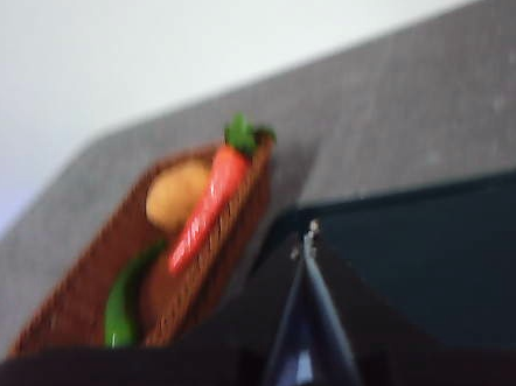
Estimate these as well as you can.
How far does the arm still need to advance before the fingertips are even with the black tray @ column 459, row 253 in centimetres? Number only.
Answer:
23.1
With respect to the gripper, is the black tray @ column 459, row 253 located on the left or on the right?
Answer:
right
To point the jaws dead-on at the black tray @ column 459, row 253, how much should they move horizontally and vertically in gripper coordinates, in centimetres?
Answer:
right 11.4, then down 14.5
